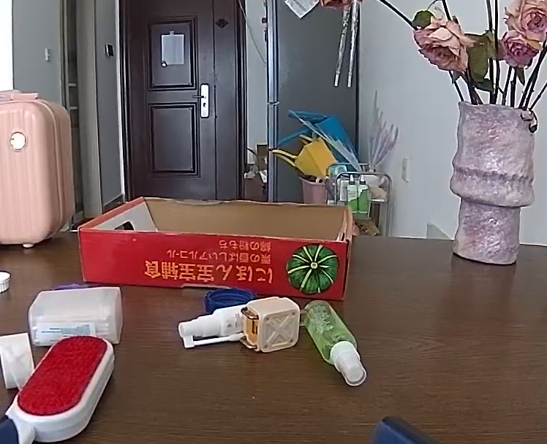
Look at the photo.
Depth of the surface at column 507, row 264 from the viewer?
78.4 cm.
What's the 3D distance the surface at column 22, row 138 to the surface at column 215, row 293?
42.1 cm.
Find the distance between the surface at column 191, row 300 and the surface at column 1, row 109.
44.2 cm.
I'm trying to figure out how much farther back the surface at column 351, row 155 is than the surface at column 22, row 138. Any idea?
187.8 cm.
distance from camera to the surface at column 96, row 166?
432.1 cm.
